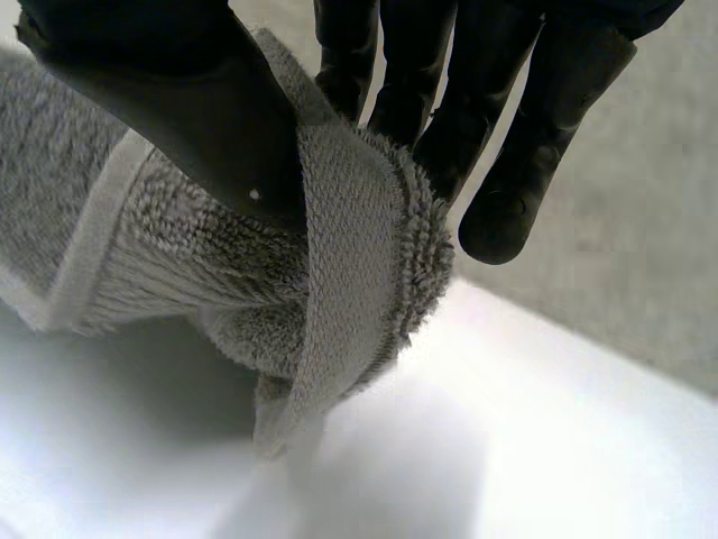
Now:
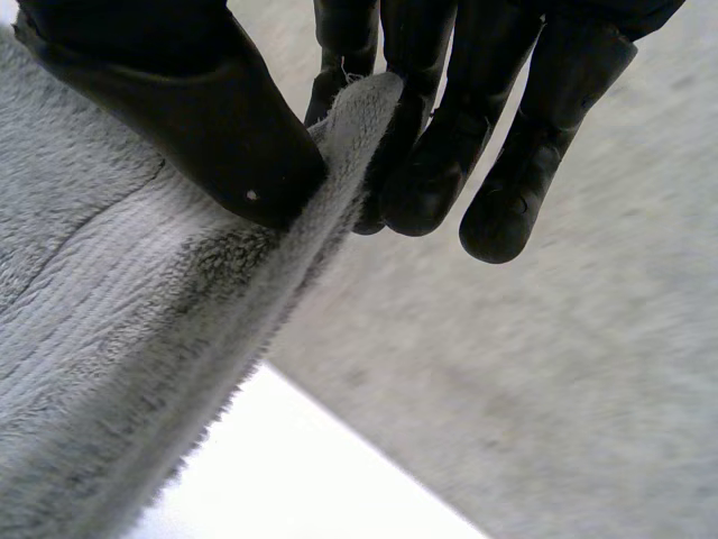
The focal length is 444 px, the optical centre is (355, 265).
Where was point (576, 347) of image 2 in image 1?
[675, 120]
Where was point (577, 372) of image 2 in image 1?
[677, 147]
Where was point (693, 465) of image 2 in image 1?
out of view
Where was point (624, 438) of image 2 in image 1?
out of view
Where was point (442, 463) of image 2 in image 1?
[532, 276]
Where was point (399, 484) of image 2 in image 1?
[491, 302]
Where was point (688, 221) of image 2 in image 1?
out of view
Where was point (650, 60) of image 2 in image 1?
out of view
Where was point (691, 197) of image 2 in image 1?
out of view
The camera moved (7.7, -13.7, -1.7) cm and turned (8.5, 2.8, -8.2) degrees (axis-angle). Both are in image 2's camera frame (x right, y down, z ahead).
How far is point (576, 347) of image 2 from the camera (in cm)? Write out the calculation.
Match in image 1: (675, 120)
Lens distortion: small
Without the rotation = (675, 120) rotated by (-8.5, -2.8, 8.2) degrees = (646, 235)
Parallax in y = 235 − 347 = -112 px
Pixels from centre = 235 − 265 = -30 px
Depth = (focal length × move down − pixels from centre × move ahead) / parallax = (444 × (-13.7) − (-30) × (-1.7)) / (-112) = (-6082.8 − 51) / (-112) = -6133.8 / (-112) = 54.8 cm
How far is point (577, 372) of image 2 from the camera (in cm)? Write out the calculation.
Match in image 1: (677, 147)
Lens distortion: small
Without the rotation = (677, 147) rotated by (-8.5, -2.8, 8.2) degrees = (647, 260)
Parallax in y = 260 − 372 = -112 px
Pixels from centre = 260 − 265 = -5 px
Depth = (focal length × move down − pixels from centre × move ahead) / parallax = (444 × (-13.7) − (-5) × (-1.7)) / (-112) = (-6082.8 − 8.5) / (-112) = -6091.3 / (-112) = 54.4 cm
